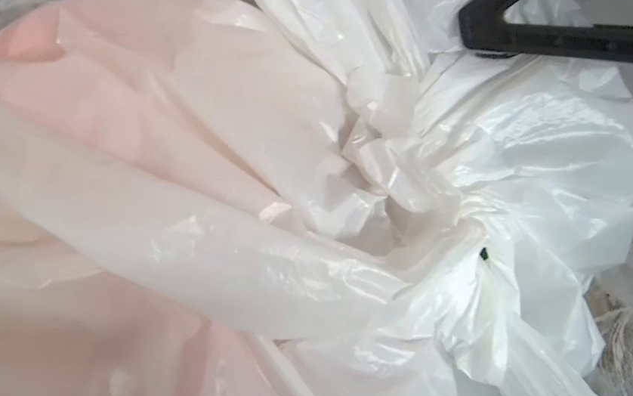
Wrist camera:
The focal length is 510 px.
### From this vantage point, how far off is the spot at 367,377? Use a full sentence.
From where the picture was taken, the spot at 367,377 is about 17.1 cm away.

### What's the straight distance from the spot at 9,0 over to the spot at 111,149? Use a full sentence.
distance from the spot at 9,0 to the spot at 111,149 is roughly 15.1 cm

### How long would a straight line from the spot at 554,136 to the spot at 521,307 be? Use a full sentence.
Measured in 3D, the distance from the spot at 554,136 to the spot at 521,307 is 6.3 cm.

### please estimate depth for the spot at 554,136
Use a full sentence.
The spot at 554,136 is at a depth of 23.2 cm.

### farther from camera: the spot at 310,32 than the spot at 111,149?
Yes

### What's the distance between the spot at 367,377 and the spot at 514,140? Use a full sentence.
The spot at 367,377 and the spot at 514,140 sit about 10.7 cm from each other.

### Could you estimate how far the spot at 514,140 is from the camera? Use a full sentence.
The spot at 514,140 sits 22.4 cm from the camera.

